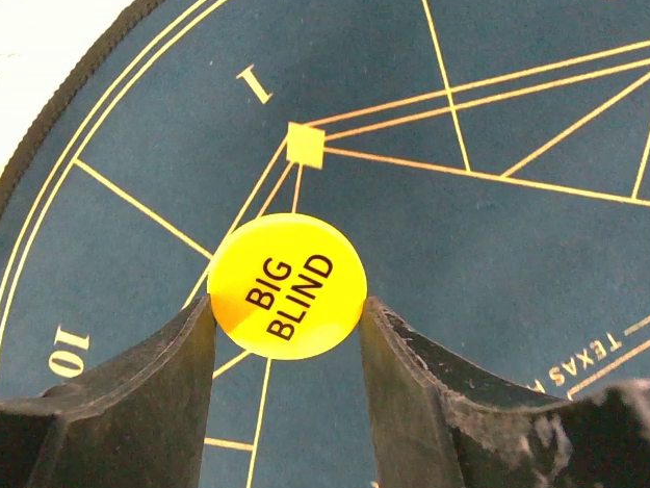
Operator: How far from the surface at column 579, row 371 is the surface at column 186, row 288, in millimeters? No need to be exact.
Robot: ~184 mm
Operator: How far from the surface at column 23, row 179 is the surface at column 319, row 445, in millimeters? No need to be exact.
Robot: ~182 mm
Operator: How far from the surface at column 122, row 96 is the surface at column 557, row 182, in millimeters? No need to be exact.
Robot: ~191 mm
